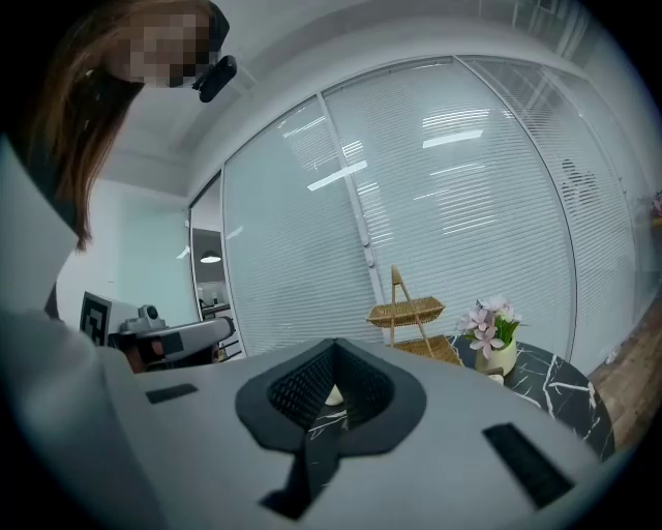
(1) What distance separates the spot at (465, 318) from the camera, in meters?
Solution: ~0.315 meters
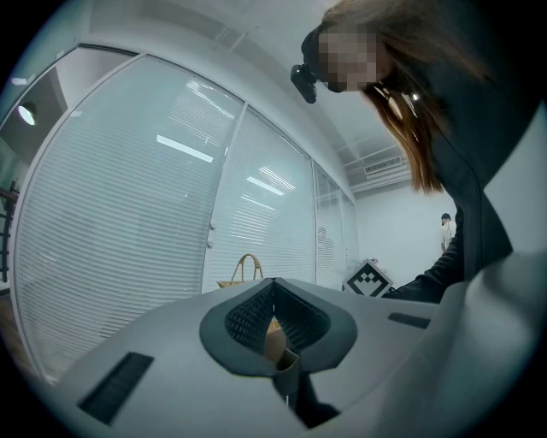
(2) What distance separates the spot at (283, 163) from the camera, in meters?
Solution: ~1.183 meters
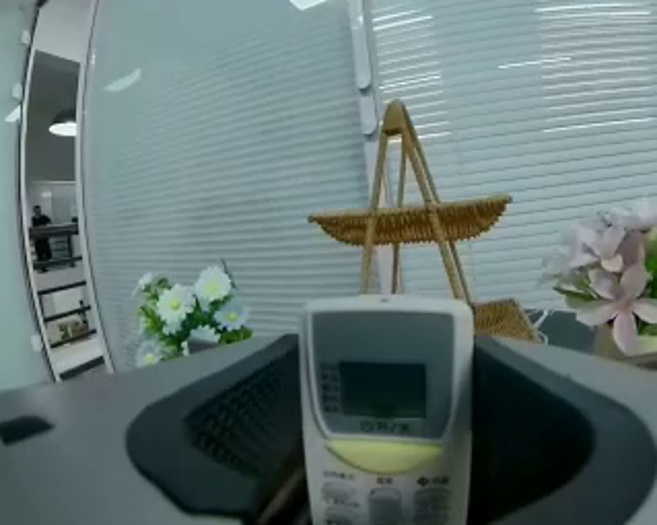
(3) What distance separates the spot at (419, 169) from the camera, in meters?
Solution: ~0.260 meters
